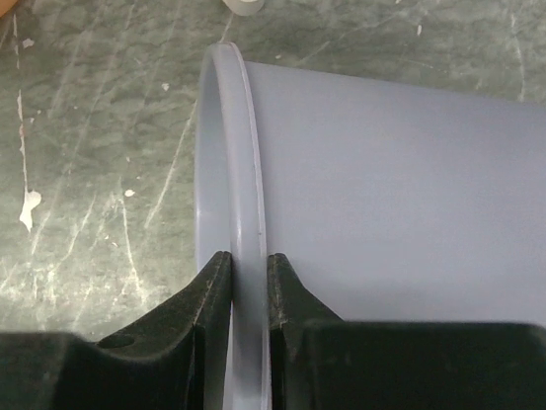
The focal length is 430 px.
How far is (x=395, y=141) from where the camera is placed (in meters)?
0.180

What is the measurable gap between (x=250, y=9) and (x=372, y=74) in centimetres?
12.1

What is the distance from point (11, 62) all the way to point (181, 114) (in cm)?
13.9

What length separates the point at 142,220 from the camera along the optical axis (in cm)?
37.0

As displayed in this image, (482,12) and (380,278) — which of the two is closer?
(380,278)

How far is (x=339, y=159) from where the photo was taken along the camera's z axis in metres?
0.166

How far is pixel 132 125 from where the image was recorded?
1.175 feet

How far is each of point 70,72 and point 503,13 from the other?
383 mm

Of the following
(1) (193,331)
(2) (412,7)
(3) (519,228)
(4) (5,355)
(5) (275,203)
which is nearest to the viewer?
(4) (5,355)

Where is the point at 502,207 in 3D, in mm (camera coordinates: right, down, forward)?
(96, 1, 180)

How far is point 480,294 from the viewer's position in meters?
0.164

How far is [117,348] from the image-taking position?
70 millimetres

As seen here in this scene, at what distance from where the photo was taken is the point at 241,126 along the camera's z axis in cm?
15.8

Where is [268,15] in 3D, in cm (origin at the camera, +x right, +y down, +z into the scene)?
(-0.4, -16.0, 36.2)

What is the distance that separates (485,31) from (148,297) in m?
0.388

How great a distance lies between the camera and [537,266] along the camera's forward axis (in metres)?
0.175

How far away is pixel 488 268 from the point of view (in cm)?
16.8

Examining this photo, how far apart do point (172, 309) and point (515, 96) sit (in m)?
0.417

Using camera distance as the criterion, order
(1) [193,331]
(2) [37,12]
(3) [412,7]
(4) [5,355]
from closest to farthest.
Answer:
(4) [5,355], (1) [193,331], (2) [37,12], (3) [412,7]

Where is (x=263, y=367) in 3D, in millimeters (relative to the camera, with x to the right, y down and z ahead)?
(-3, 53, 140)

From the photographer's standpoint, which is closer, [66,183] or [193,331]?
[193,331]

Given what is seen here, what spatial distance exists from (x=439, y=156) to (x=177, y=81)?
246 mm
